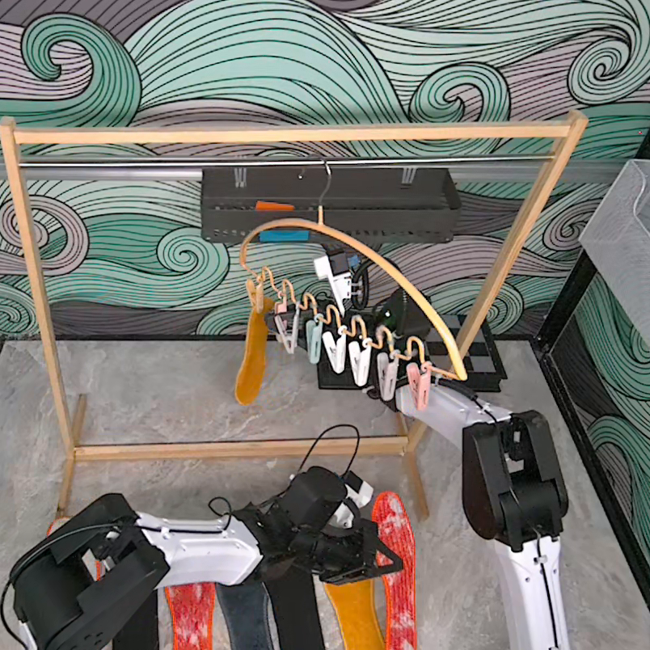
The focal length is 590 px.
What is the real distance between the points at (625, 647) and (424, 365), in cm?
56.2
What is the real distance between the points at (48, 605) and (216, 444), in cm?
60.4
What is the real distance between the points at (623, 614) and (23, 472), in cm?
98.0
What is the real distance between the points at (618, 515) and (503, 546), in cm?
55.5
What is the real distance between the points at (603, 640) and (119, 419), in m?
0.85
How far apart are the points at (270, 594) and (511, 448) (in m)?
0.41
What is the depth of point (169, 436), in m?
1.08
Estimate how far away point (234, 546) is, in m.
0.63
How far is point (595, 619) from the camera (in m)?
0.87
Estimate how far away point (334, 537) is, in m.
0.76
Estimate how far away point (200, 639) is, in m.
0.84
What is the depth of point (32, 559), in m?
0.51
